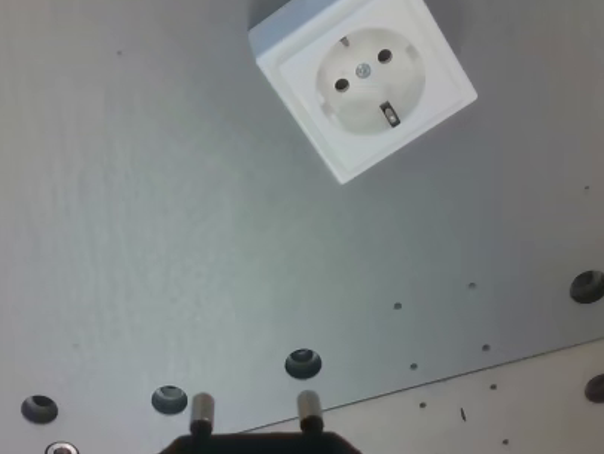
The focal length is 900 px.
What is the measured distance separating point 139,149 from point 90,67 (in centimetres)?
3.9

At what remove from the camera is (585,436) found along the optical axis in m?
0.470

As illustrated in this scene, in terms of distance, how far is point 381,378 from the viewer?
0.445 meters

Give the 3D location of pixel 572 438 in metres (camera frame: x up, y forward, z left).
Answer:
(-0.109, 0.470, -0.138)

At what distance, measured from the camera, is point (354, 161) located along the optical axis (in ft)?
1.136

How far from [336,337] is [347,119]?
0.412ft

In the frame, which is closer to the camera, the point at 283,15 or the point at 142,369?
the point at 283,15

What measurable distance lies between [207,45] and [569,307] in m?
0.210

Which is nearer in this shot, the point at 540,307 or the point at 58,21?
the point at 58,21

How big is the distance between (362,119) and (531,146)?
0.304 feet

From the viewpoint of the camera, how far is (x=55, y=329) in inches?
16.46

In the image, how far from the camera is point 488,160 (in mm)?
405

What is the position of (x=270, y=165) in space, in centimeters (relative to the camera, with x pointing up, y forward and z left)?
(2.7, 39.6, 1.4)

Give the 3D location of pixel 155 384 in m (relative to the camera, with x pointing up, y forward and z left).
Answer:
(-0.077, 0.435, 0.072)

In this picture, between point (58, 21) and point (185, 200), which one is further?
point (185, 200)

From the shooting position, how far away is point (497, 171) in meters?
0.408

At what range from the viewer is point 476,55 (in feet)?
1.267

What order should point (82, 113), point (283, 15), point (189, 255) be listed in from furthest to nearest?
point (189, 255) → point (82, 113) → point (283, 15)

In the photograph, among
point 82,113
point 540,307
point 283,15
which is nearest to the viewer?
point 283,15

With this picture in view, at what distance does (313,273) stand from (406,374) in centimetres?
7.4

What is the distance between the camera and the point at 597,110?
0.401 metres

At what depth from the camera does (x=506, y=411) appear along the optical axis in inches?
18.09

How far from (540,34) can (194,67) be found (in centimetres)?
14.2
